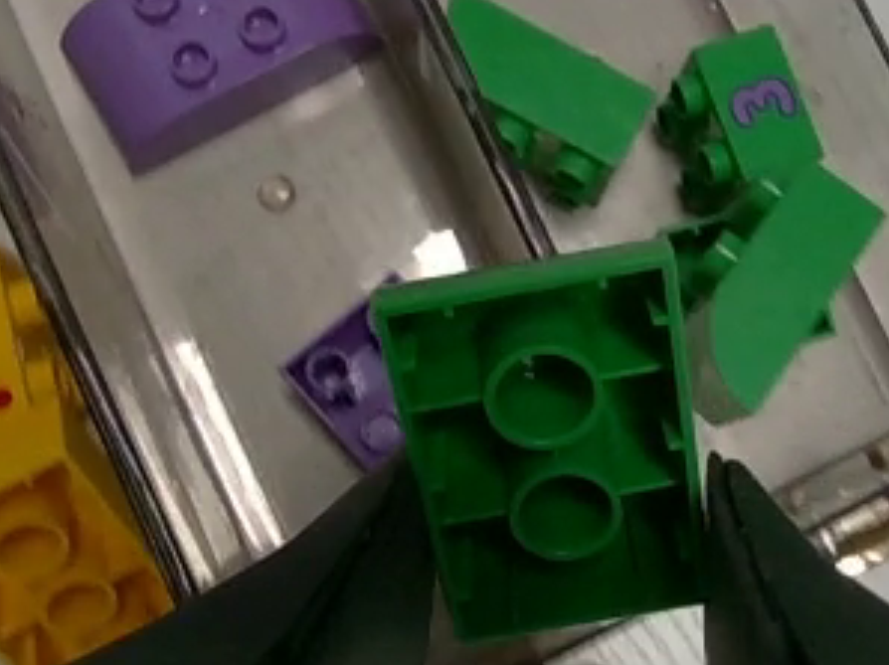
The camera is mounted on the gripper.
the purple lego at <252, 16> is the destination; in depth from the camera, the green lego at <538, 374> goes farther
direction to move the green brick at <735, 120> to reach the green lego at <538, 374>, left or right: left
The depth of the green brick at <735, 120> relative to the green lego at <538, 374>, from the camera's perspective: farther.
